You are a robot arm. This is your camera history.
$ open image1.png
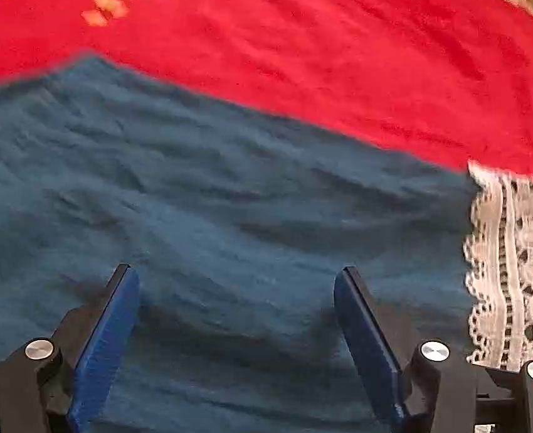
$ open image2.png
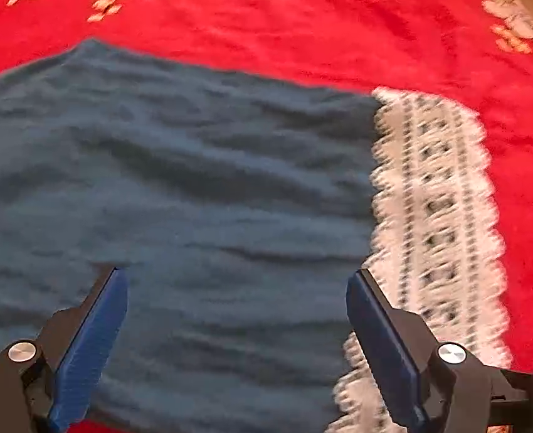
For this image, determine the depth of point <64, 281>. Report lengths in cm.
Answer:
15.8
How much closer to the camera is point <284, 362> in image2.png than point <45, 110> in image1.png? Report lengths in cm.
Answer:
2.9
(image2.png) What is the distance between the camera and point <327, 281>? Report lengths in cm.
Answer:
16.6
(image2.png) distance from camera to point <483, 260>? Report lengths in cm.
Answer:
15.6
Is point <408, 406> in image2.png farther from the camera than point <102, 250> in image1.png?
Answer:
No.
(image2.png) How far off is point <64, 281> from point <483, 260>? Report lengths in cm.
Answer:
19.2
